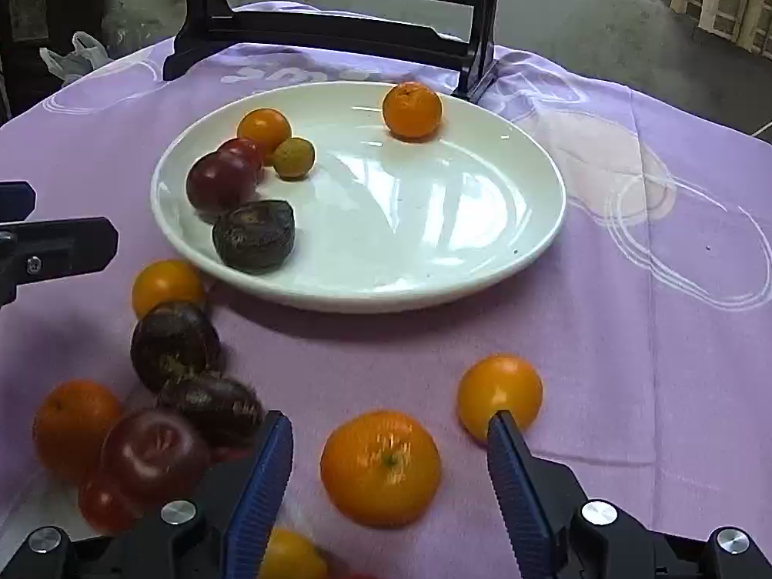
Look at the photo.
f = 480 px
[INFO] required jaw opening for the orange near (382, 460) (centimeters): 4
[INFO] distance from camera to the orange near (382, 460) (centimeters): 15
